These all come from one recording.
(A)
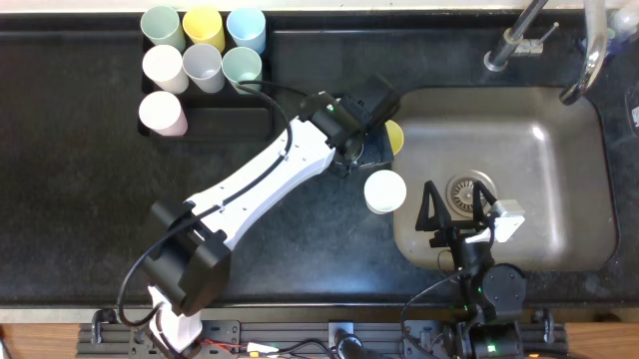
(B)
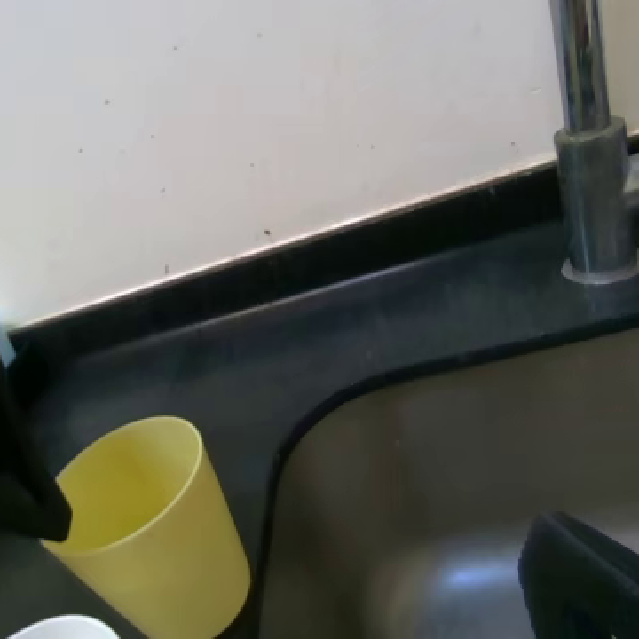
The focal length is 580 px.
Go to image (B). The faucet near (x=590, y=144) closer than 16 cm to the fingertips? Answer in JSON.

{"value": false}

